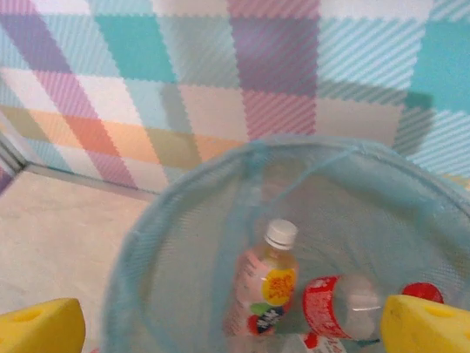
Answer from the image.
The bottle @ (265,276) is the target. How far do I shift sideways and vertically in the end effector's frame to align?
Right 3.8 centimeters / down 16.3 centimeters.

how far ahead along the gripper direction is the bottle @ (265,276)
Around 20.3 centimeters.

